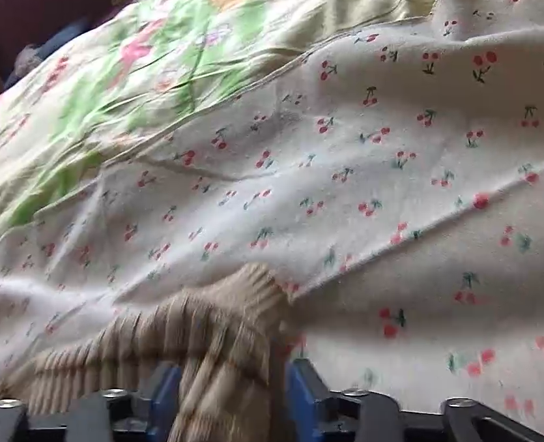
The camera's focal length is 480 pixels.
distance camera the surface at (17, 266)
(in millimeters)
406 mm
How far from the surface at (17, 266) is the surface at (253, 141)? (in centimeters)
25.2 cm
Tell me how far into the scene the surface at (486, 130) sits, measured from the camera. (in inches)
9.2 in
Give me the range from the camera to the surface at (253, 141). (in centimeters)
33.3 cm
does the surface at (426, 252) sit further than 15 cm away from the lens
yes
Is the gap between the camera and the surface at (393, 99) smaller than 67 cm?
yes
